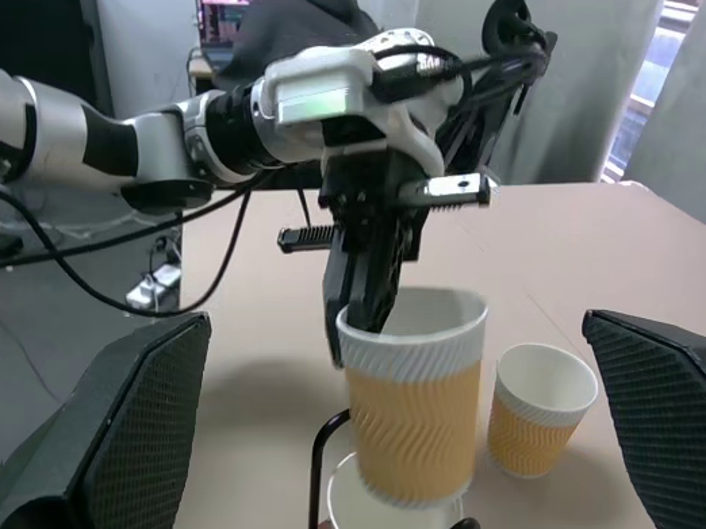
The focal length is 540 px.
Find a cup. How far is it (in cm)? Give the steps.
Pixel: (545, 391)
Edge pixels: (496, 461), (565, 351)
Span in the image = sqrt((565 - 496)**2 + (461 - 351)**2) = 130 px
Physical span ~ 10.0 cm
Depth = focal length * physical span / span in the image = 540 * 10.0 / 130 = 41.5 cm
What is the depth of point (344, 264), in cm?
28.1
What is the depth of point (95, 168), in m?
0.360
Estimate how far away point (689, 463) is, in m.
0.074
